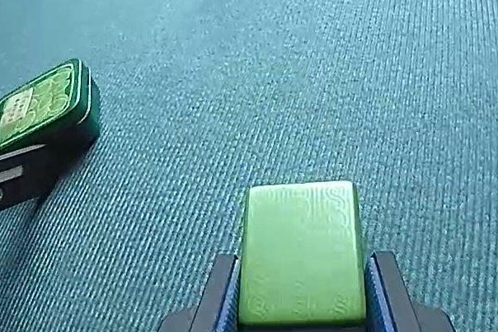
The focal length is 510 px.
If the photo were rotated 180 degrees, which side would the green keychain end up on, right or left?
(1) right (2) left
Answer: (1) right
A scan reads the image's pixels row by row starting from the bottom. Which does it reach first, the green block located at (303, 254) or the green keychain?
(1) the green keychain (2) the green block
Answer: (2) the green block
Would a line sliding down from the top of the photo reach the green keychain before the green block located at (303, 254)?
(1) no (2) yes
Answer: (2) yes
Project the centers of the green keychain and the green block located at (303, 254) onto the image's horizontal axis. Which end of the resulting interval, left or right, comes from the green keychain?
(1) left (2) right
Answer: (1) left
To bring the camera into contact with one of the green keychain or the green block located at (303, 254), which needs more travel?
(1) the green block (2) the green keychain
Answer: (2) the green keychain
